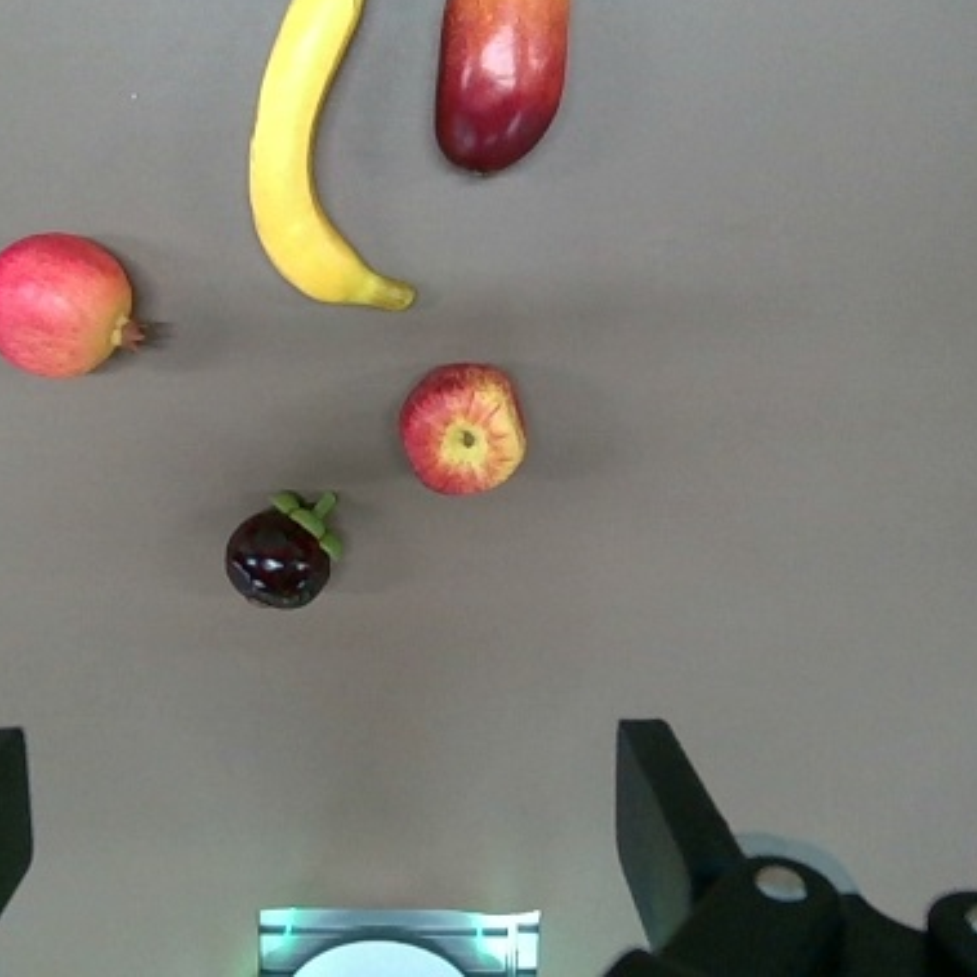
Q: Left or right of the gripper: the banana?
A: Left.
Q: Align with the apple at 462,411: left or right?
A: Right.
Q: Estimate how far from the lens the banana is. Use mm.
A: 532 millimetres.
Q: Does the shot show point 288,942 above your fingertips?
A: No.
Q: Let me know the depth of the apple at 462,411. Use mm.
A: 528 millimetres.
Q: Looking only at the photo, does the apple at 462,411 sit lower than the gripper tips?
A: No.
